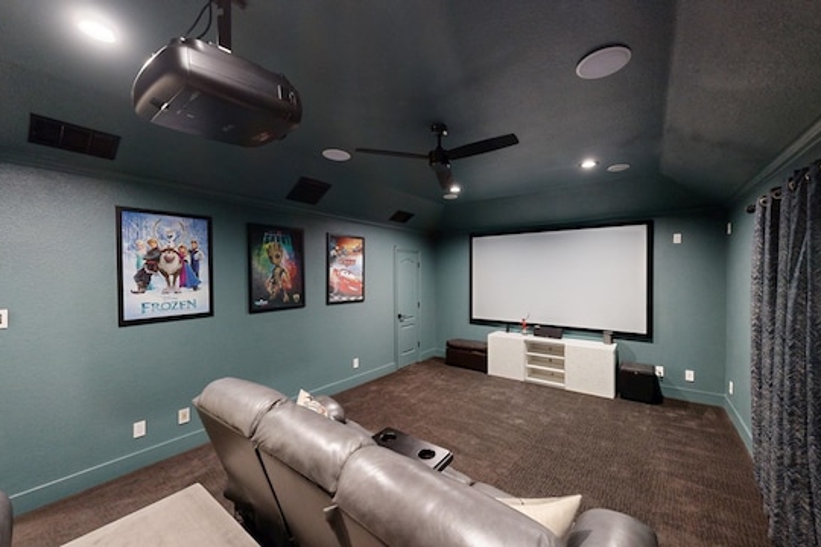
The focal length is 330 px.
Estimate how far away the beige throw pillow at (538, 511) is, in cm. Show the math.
Endpoints: (497, 498), (581, 495)
Real span ≈ 26.8 cm
Span in the image = √((581 - 497)² + (498 - 495)²) = 84 px
Distance from the camera = focal length × real span / span in the image = 330 × 26.8 / 84 = 105.3 cm
